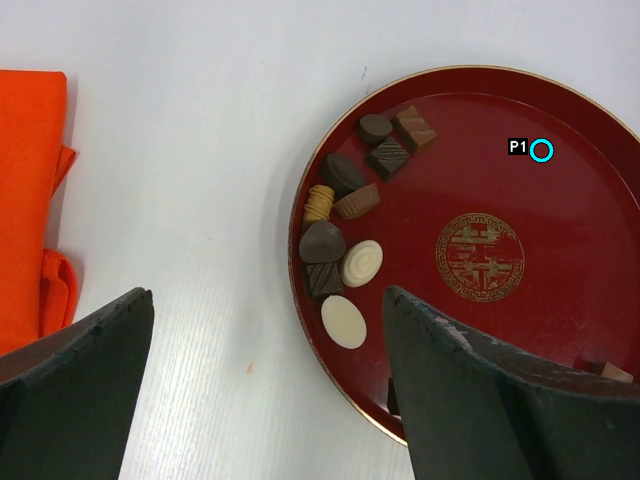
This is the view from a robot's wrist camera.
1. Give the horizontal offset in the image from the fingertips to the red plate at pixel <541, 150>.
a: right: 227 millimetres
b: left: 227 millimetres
a: right: 227 millimetres
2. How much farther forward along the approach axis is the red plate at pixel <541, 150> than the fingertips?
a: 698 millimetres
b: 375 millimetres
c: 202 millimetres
c: 202 millimetres
